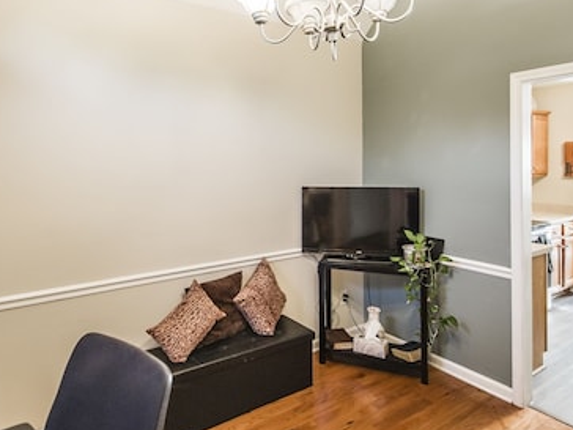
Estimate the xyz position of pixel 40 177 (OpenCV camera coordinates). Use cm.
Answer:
(-136, -21, 210)

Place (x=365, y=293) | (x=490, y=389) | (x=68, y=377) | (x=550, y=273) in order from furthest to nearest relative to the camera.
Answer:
(x=550, y=273), (x=365, y=293), (x=490, y=389), (x=68, y=377)

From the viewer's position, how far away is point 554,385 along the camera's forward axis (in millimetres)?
3104

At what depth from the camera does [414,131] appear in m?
3.20

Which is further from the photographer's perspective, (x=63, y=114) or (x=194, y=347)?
(x=194, y=347)

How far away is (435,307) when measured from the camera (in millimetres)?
3218

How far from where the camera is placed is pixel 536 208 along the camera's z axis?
17.7ft

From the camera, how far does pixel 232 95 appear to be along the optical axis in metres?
2.78

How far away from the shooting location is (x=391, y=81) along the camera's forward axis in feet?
10.9

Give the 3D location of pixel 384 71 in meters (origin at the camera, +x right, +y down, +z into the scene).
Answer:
(0.81, -1.22, 3.36)

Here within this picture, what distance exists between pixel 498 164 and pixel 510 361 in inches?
50.1

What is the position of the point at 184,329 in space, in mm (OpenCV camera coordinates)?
(-630, 680, 2504)

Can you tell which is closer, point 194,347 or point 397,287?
point 194,347

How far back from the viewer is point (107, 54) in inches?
87.8

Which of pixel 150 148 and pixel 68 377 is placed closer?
pixel 68 377

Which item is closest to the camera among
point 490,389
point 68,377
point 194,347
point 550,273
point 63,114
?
point 68,377

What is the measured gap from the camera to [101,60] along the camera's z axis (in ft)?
7.26

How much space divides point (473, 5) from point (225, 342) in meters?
2.80

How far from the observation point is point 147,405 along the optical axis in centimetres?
106

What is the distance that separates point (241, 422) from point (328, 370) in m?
0.85

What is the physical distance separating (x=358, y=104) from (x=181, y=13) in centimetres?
173

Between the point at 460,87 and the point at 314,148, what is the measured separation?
3.76 feet

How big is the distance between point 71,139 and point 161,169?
563 millimetres
